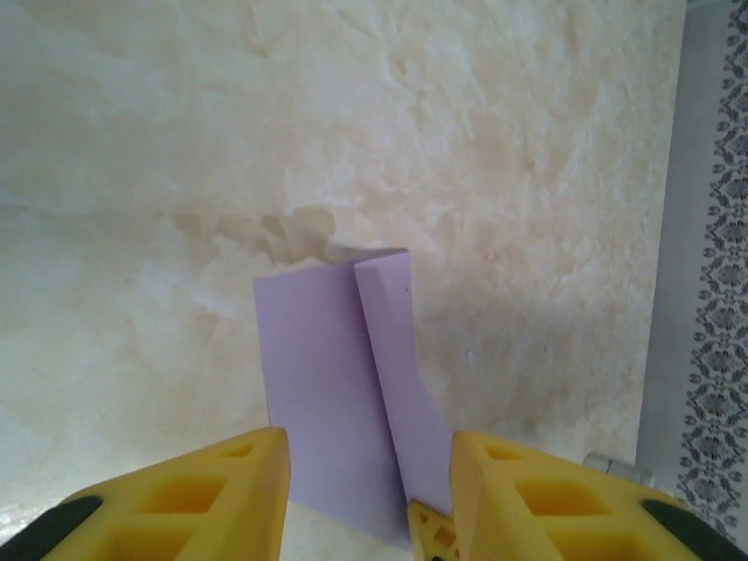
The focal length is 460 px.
How much further along its pointing direction must the tool tip go to reach the level of the paper at 369,438? Tell me briefly.
=> 0.117 m or so.
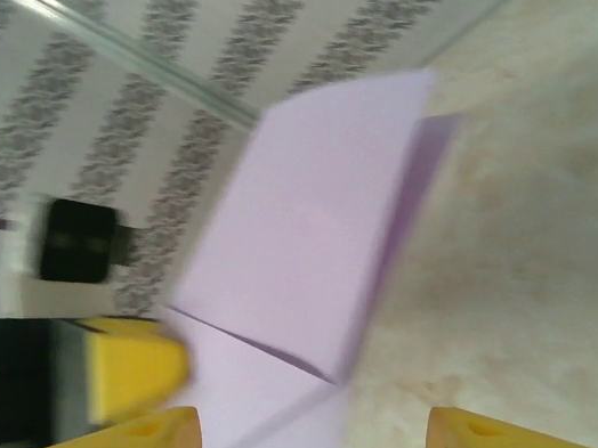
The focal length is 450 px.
How much further along its pointing direction must the tool tip go to reach the level of the paper at 280,283? Tell me briefly.
=> 0.068 m or so.
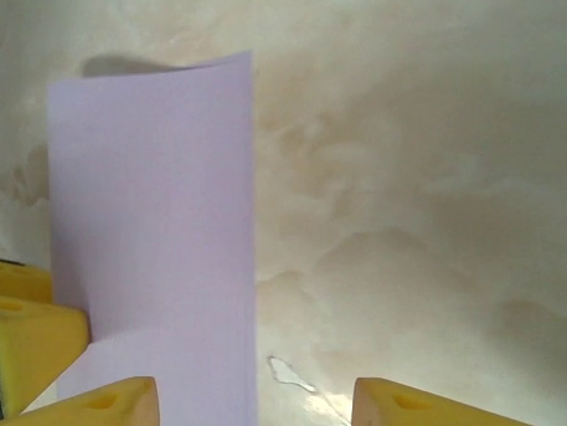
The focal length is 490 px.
How much further along its pointing direction must the tool tip go to reach the level of the paper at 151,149? Tell me briefly.
=> 0.101 m or so.
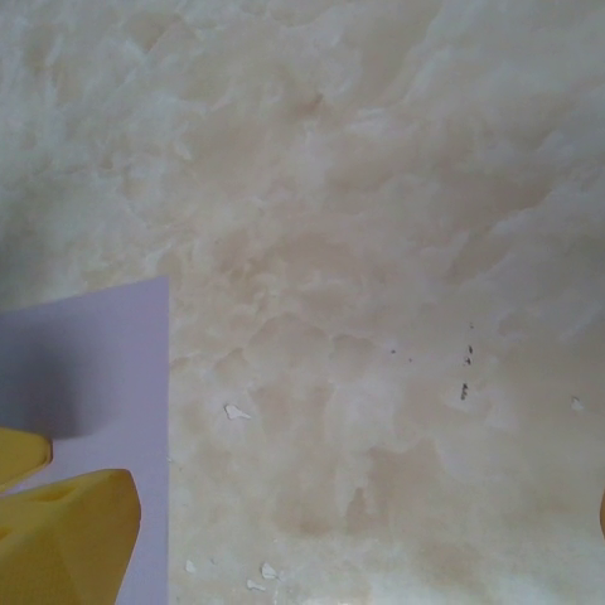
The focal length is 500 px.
How much further along its pointing direction must the tool tip go to reach the level of the paper at 72,371? Tell me briefly.
=> 0.185 m or so.
